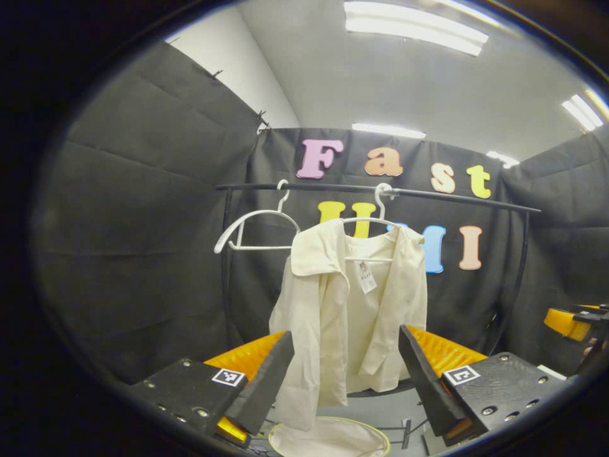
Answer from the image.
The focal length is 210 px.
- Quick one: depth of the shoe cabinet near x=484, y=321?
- not visible
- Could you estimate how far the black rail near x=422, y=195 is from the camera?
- 410mm
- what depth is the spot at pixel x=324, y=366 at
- 375mm
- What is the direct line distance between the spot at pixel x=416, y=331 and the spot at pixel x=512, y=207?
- 533mm
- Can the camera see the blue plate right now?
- no
